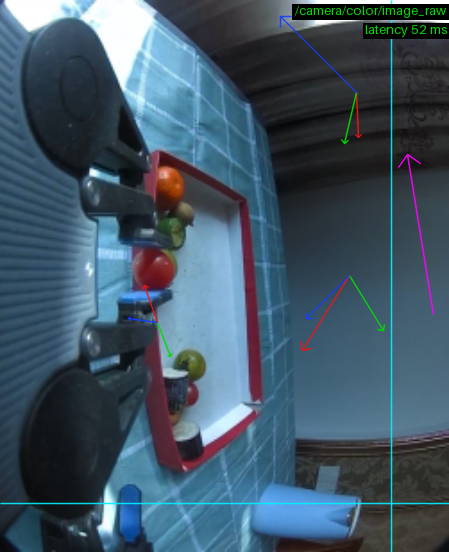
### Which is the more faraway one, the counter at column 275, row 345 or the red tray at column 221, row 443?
The counter

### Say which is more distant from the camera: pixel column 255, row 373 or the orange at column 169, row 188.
Pixel column 255, row 373

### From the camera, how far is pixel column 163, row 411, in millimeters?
192 mm

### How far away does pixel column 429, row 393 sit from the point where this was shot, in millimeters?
748 mm

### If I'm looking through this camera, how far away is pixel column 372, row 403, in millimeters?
863 mm

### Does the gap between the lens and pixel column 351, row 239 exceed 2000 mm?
No

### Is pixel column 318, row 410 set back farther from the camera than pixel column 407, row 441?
Yes

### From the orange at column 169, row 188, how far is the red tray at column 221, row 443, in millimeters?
287 mm

